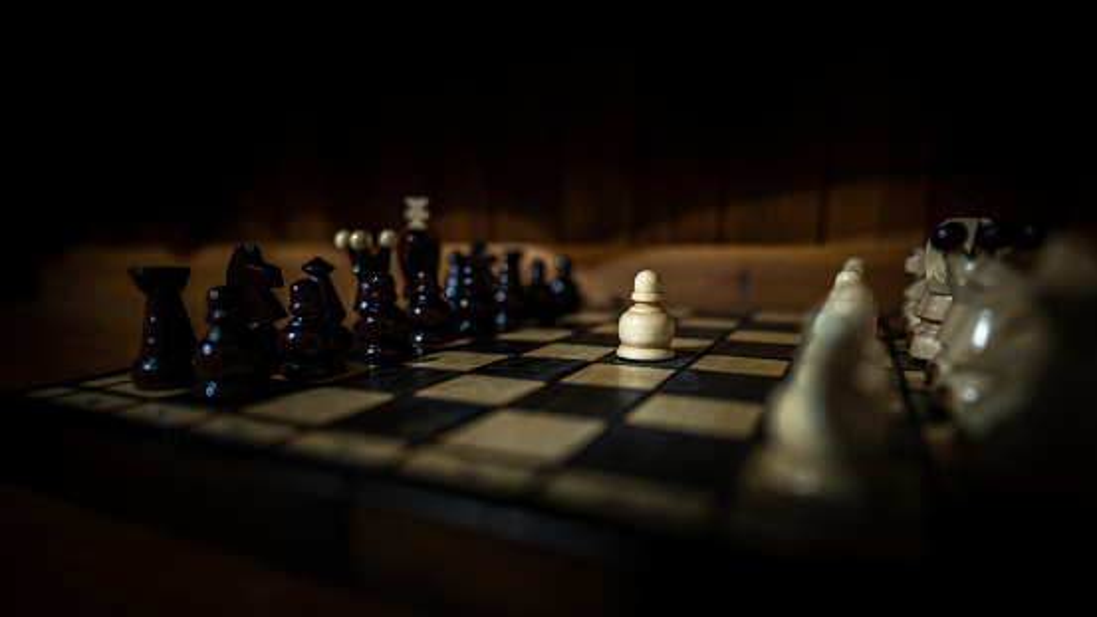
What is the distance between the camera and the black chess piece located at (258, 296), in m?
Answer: 0.256 metres
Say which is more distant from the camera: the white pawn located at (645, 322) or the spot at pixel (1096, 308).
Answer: the white pawn located at (645, 322)
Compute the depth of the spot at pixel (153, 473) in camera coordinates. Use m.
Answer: 0.186 metres
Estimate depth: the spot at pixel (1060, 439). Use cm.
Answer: 14.3 centimetres
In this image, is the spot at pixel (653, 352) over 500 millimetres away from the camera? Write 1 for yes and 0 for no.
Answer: 0
